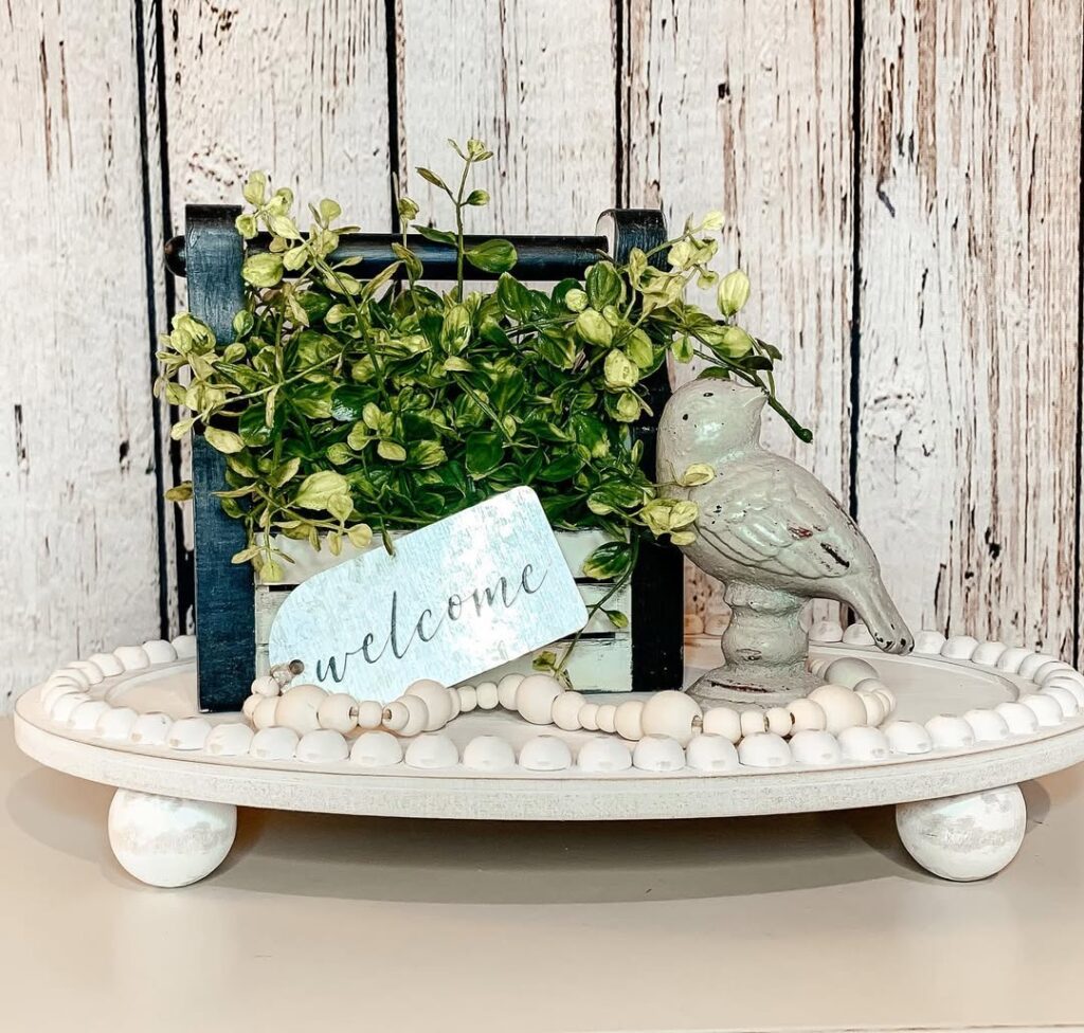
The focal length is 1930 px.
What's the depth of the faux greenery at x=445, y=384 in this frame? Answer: about 66.2 centimetres
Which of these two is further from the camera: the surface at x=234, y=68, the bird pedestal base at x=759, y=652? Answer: the surface at x=234, y=68
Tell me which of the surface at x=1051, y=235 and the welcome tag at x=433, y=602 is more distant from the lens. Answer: the surface at x=1051, y=235
